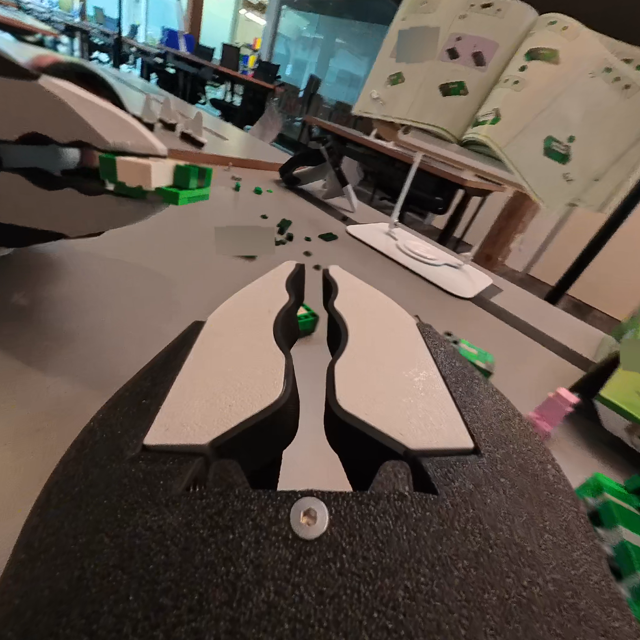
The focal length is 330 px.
Checking: how far is the surface at (381, 247) from my camera right now? Reply in plain English.
=> 20.1in, roughly.
Report the depth value at the surface at (206, 63). Reply in plain English.
=> 104.5in, roughly.
Depth to the surface at (26, 287), please. Reply in plain English.
=> Depth: 8.6in.
What's the straight distance from the surface at (324, 585) over to the surface at (381, 247)? Reply in plain English.
=> The distance is about 19.6in.
In terms of distance from the camera, by what margin does the surface at (554, 228) exceed the surface at (520, 636)? Reply in plain English.
=> It's 123.1in farther away.
